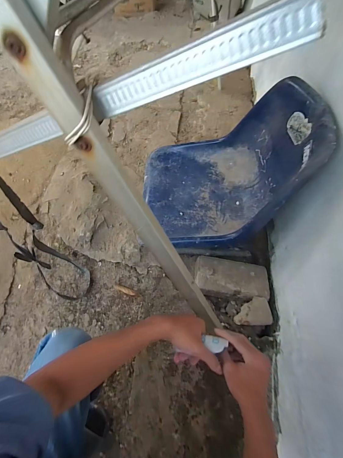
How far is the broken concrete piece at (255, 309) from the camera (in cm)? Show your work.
Edge pixels: (233, 318), (273, 318)
Actual span ≈ 11.5 cm
Span in pixels = 273 − 233 = 40 px
Focal length ≈ 250 px
Depth = focal length × actual span ÷ span in pixels = 250 × 11.5 ÷ 40 = 71.9 cm
